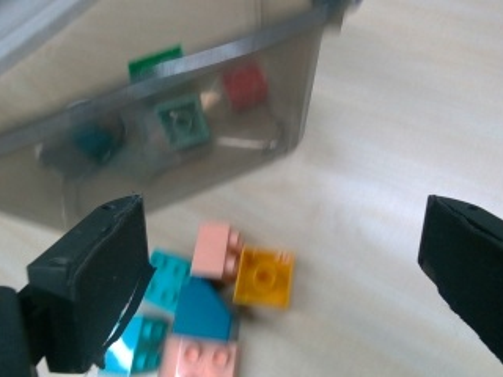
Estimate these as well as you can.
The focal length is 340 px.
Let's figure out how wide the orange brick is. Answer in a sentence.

I'd estimate 3 centimetres.

